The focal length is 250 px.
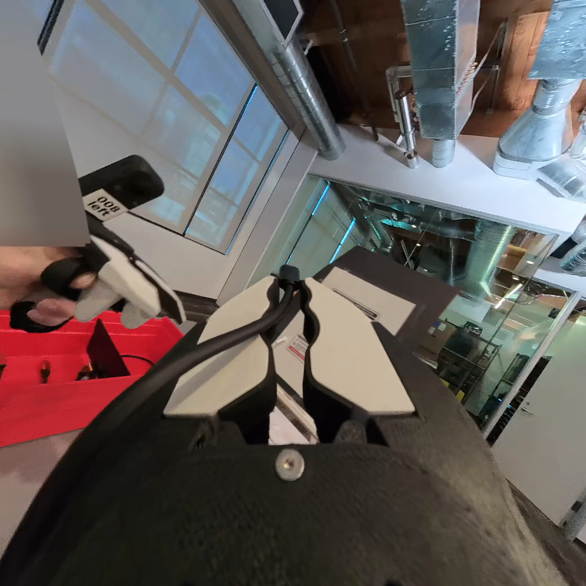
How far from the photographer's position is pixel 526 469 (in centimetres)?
307.5

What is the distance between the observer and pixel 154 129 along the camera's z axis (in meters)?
2.451

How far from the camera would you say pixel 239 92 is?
2846 millimetres

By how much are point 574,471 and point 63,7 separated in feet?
20.653

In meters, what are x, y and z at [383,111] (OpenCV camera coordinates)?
(1.168, -2.347, 3.185)

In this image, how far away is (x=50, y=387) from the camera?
0.997 ft

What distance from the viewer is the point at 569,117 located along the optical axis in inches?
68.47

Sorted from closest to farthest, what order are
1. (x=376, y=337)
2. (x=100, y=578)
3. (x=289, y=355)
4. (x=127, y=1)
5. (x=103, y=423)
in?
(x=100, y=578), (x=103, y=423), (x=376, y=337), (x=289, y=355), (x=127, y=1)

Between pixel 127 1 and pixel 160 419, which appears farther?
pixel 127 1

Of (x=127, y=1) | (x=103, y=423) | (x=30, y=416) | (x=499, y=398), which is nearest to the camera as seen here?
(x=103, y=423)

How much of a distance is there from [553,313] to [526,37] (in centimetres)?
337.5

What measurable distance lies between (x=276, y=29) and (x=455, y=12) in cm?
129.5

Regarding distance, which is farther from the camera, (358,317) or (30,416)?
(30,416)

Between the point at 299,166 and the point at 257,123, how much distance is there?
758 millimetres

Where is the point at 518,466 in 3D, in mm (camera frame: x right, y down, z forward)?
(2904, 2236, 3168)

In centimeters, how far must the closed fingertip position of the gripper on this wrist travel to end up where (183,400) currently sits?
9.1

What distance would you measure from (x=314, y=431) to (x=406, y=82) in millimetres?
3019

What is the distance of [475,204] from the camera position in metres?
2.421

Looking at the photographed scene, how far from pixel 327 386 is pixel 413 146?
3121 mm

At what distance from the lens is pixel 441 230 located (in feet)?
13.282

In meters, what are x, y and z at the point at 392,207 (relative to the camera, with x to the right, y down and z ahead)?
(1.581, -1.349, 3.902)

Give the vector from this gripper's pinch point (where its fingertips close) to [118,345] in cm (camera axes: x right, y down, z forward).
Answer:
(-39.1, 12.5, 40.7)

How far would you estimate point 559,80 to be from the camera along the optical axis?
59.38 inches

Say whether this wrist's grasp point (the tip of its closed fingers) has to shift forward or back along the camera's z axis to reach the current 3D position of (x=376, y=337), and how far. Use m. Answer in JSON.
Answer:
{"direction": "back", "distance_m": 0.057}

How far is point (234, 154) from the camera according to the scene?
124.00 inches

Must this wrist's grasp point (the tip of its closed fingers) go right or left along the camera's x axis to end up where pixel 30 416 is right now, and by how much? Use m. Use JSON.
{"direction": "left", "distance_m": 0.327}
